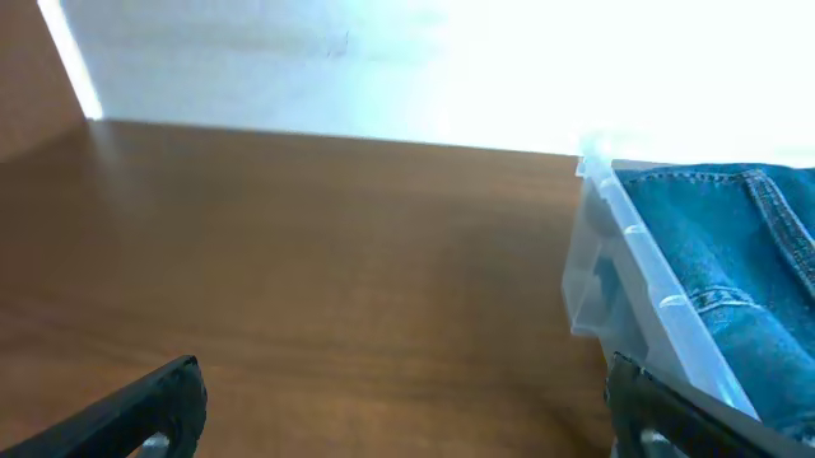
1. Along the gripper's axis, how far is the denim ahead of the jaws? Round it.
15cm
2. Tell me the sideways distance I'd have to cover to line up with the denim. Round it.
right 19cm
